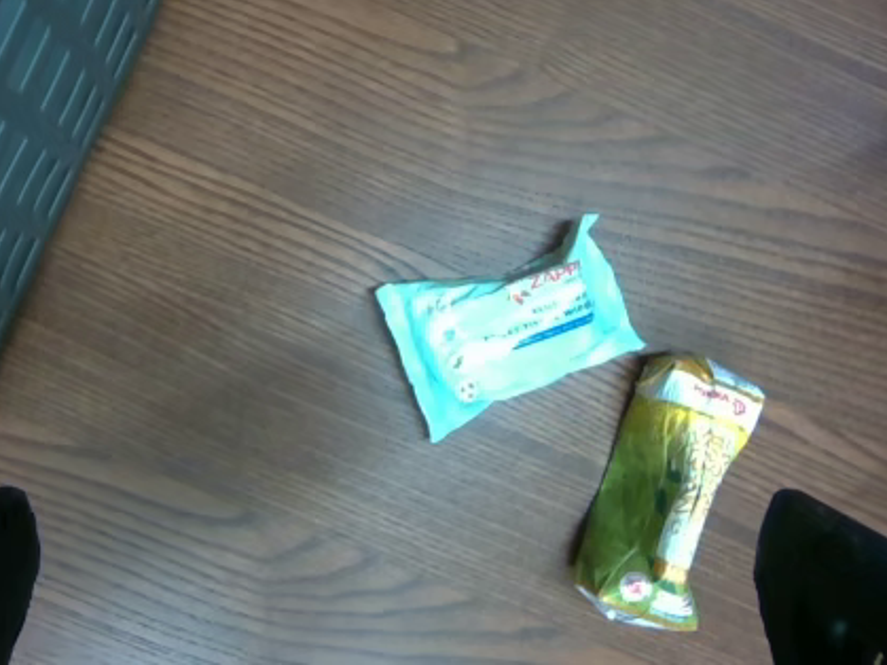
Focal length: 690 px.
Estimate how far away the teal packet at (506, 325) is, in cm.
37.4
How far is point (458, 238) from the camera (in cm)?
38.1
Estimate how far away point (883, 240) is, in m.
0.405
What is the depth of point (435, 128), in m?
0.383
